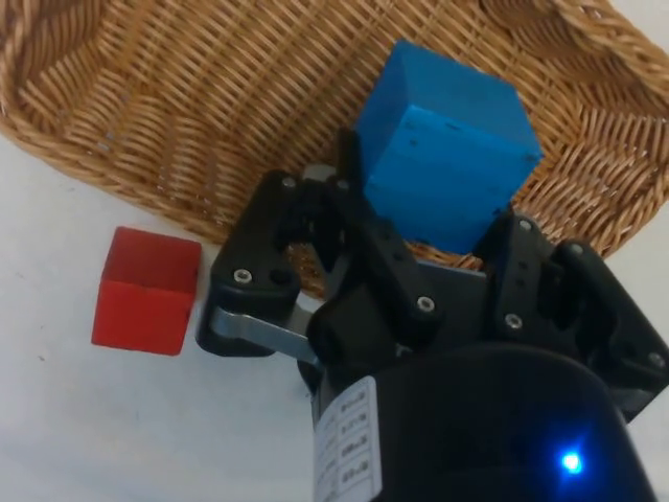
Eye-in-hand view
Give me the depth of the point at 174,411. Give it in cm. No need to be exact.
47
Of the point at 136,375 and the point at 647,73, which has the smaller depth?
point at 647,73
What's the depth to the point at 133,74, in cm? No need to be exact.
30
what is distance of the point at 33,258 to the camera
Give it in cm. No need to be exact.
38
depth of the point at 150,112
Give it in cm. No need to be exact.
30
